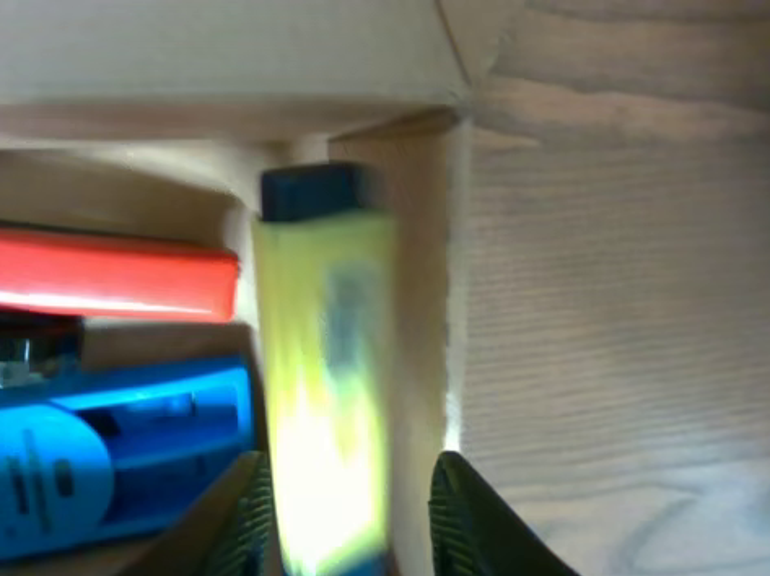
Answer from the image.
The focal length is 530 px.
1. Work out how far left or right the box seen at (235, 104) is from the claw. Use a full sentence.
Measured left/right from the fingertips, the box seen at (235, 104) sits 1.7 cm left.
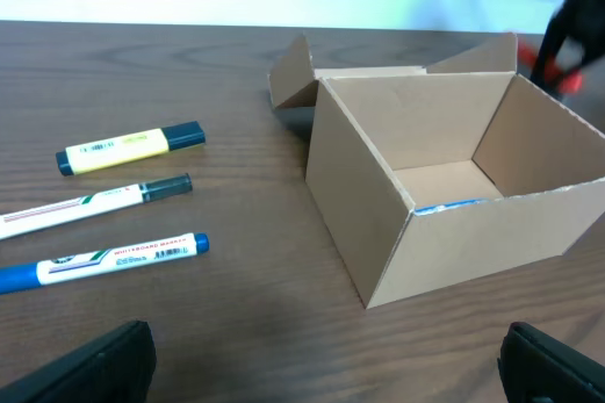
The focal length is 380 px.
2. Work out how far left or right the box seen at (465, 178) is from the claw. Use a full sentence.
Measured left/right from the fingertips, the box seen at (465, 178) sits 14.1 cm right.
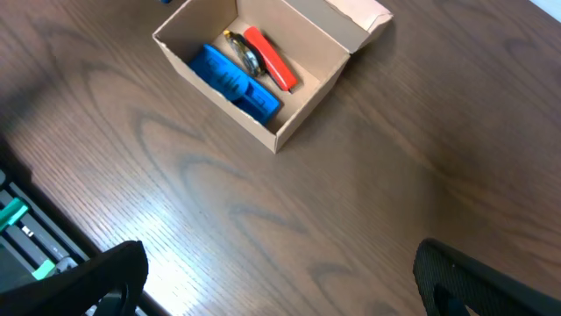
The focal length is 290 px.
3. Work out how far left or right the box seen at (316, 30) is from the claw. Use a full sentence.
Measured left/right from the fingertips, the box seen at (316, 30) sits 4.4 cm right.
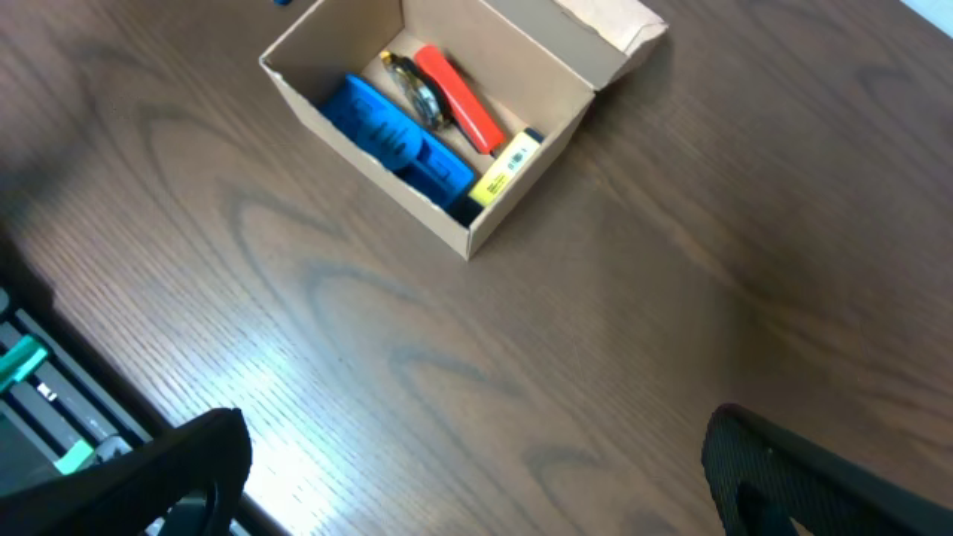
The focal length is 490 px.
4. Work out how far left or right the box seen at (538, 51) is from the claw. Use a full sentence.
Measured left/right from the fingertips, the box seen at (538, 51) sits 4.4 cm right.
